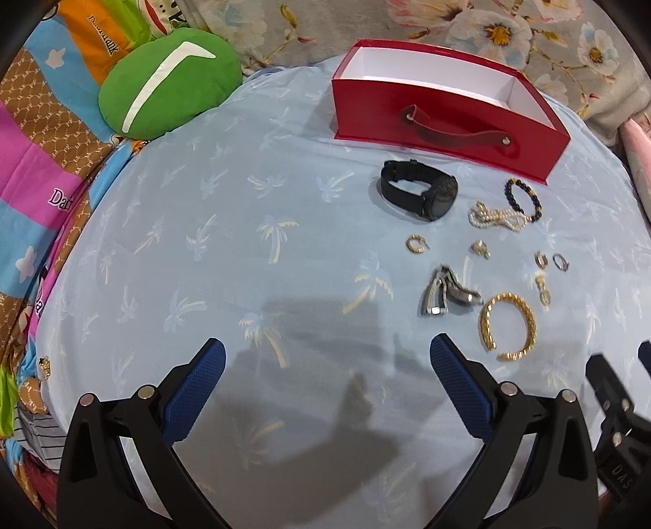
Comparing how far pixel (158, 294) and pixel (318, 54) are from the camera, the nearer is pixel (158, 294).
